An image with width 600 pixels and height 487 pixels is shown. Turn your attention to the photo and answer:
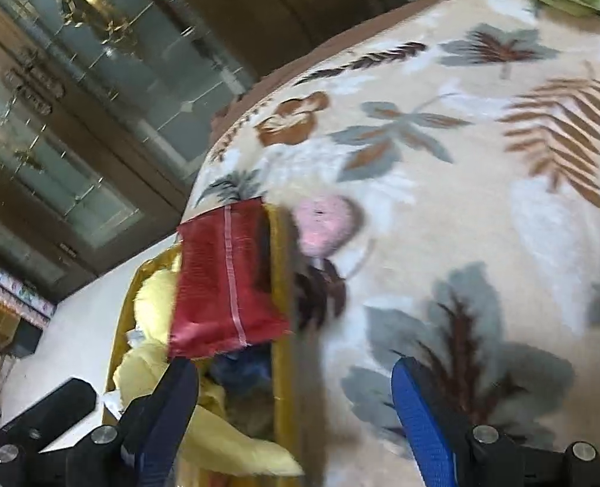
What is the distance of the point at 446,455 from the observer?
68mm

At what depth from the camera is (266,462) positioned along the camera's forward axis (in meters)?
0.16

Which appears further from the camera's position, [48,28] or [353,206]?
[48,28]

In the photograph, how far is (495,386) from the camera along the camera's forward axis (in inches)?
6.86

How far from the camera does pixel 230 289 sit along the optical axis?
0.800 feet

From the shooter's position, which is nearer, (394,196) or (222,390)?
(222,390)

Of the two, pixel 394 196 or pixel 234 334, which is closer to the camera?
pixel 234 334

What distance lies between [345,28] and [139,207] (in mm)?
1126

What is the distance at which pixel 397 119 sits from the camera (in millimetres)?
367

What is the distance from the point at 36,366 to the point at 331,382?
2538mm

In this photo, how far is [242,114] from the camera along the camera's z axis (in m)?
0.64

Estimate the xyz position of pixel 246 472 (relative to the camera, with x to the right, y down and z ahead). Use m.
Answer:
(-0.028, 0.120, 0.162)

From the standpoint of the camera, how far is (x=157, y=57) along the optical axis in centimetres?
101.1

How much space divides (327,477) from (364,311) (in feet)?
0.39

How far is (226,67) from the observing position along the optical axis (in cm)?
104.5

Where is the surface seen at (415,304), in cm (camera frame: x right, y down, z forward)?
(7.9, 4.1, 23.7)

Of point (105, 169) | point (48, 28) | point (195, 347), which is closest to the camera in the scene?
point (195, 347)

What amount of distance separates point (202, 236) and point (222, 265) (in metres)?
0.05

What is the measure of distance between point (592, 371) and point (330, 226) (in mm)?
218

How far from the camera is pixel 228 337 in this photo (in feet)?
0.73

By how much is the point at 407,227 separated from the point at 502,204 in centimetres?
7.9

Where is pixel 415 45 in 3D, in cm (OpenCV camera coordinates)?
(16.7, -29.0, 45.3)

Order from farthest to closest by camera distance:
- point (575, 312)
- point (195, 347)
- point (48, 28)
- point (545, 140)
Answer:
point (48, 28) > point (545, 140) > point (195, 347) > point (575, 312)
